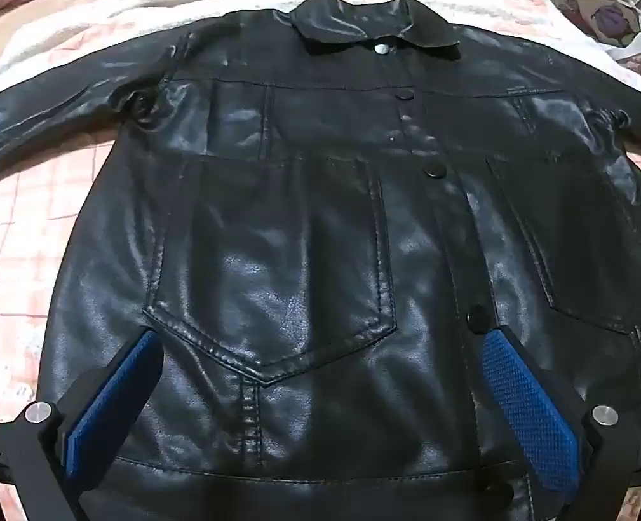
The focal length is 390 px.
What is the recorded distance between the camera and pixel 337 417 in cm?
17.6

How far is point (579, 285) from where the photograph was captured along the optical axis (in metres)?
0.22

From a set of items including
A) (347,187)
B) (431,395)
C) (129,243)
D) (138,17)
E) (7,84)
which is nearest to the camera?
(431,395)

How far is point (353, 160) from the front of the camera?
272mm

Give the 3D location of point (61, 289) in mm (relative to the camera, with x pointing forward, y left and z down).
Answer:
(186, 145, 19)

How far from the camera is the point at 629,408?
17.7 centimetres

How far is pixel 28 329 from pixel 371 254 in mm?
217

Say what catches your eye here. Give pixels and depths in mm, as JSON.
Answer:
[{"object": "black leather button-front jacket", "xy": [321, 227], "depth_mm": 232}]

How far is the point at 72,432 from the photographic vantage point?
0.07 metres

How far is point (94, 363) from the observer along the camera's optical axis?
0.547 feet

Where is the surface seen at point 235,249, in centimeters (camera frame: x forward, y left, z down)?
(21.8, 4.8, -0.6)

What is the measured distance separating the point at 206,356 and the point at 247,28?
1.204 feet

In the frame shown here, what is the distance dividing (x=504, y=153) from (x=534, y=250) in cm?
10.6

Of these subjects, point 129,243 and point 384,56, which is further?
point 384,56

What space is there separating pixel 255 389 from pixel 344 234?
104mm

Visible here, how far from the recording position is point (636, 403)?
178 millimetres

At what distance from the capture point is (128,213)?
22.5cm

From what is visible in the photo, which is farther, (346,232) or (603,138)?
(603,138)
